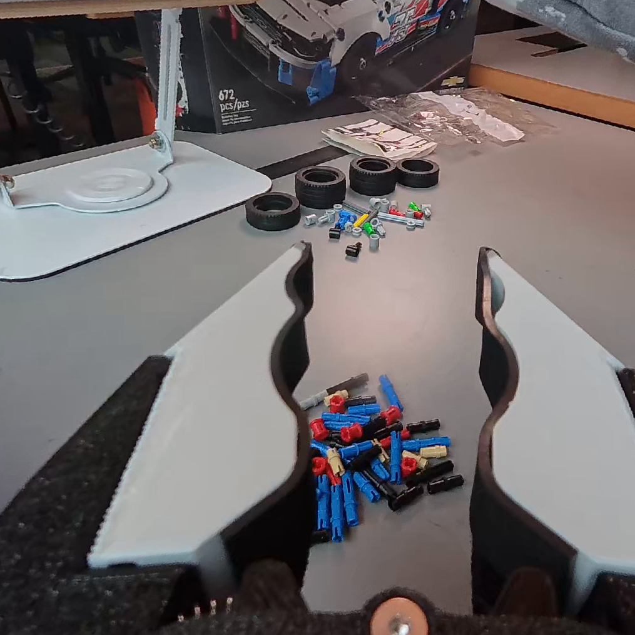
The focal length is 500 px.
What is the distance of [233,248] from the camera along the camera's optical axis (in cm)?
38.5

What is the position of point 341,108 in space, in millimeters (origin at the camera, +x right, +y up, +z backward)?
(36, 266, -630)

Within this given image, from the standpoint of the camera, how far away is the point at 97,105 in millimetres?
1949

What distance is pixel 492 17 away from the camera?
1571 millimetres

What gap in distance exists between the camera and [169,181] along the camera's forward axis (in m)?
0.468

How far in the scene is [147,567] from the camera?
6.6cm

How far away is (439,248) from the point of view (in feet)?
1.244

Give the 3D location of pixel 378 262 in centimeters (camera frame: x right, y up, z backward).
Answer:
(4.7, 4.2, -36.5)

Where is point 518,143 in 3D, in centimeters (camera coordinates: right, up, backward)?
(24.1, 20.9, -56.2)

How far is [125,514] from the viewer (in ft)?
0.238

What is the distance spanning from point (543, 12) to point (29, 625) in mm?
348

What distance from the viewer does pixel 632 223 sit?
1.331 feet

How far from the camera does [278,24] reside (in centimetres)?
53.8

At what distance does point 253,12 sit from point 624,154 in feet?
1.434
